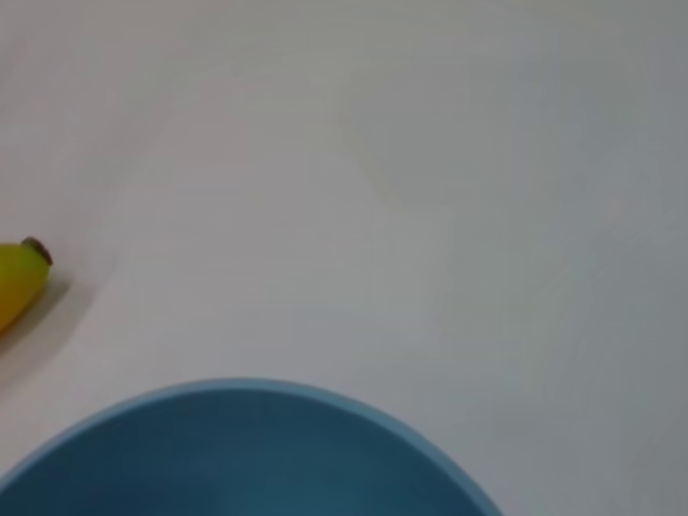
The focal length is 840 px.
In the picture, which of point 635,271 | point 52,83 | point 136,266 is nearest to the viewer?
point 635,271

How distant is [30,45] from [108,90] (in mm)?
56

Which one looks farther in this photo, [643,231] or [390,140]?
[390,140]

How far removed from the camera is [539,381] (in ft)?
0.801

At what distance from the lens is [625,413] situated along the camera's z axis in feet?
0.765

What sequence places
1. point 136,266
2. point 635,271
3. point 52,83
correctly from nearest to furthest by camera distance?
point 635,271, point 136,266, point 52,83

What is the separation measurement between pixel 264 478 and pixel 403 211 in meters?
0.111

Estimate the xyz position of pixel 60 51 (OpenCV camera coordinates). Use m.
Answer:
(-0.123, -0.090, 0.376)

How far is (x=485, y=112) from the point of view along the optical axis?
301 millimetres

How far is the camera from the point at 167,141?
33.2cm

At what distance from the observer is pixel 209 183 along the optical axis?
1.033 feet

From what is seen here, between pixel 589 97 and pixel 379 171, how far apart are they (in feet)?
0.250

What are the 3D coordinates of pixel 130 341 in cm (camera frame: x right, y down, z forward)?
(-7.1, 2.8, 28.6)

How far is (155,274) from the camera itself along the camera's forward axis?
0.298 m

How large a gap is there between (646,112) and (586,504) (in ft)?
0.442

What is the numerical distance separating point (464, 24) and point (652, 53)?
7.0cm

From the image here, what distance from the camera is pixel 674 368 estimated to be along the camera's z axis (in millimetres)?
237

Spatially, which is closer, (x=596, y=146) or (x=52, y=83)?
(x=596, y=146)

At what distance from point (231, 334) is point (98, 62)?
0.155 m

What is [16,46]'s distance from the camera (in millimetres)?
386

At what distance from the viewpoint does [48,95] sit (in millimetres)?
363

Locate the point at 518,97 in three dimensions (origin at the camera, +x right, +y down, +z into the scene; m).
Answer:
(0.062, -0.057, 0.301)
